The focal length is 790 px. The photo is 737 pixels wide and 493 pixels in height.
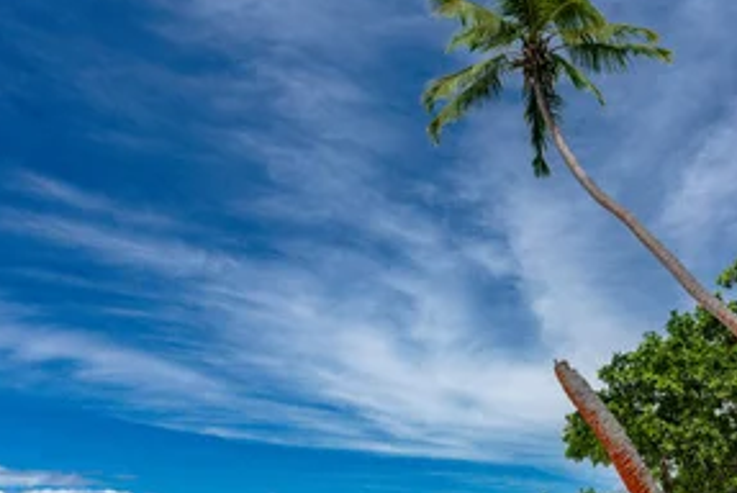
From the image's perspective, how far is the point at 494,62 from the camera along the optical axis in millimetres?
16600

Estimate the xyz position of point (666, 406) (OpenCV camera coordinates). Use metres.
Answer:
(6.07, 3.24, 15.22)

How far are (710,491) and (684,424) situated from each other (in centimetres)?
163

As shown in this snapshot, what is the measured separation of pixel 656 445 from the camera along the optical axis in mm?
14807

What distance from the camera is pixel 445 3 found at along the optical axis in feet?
54.4

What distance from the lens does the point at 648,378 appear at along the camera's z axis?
15271 millimetres

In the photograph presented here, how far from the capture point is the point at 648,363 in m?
15.9

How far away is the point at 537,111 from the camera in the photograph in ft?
55.5

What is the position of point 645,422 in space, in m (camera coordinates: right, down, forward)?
(5.54, 3.48, 14.93)

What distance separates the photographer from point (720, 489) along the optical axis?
14.8m

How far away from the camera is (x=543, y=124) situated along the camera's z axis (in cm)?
1688

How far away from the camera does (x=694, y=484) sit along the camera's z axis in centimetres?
1486

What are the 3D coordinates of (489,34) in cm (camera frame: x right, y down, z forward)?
(249, -416, 1632)
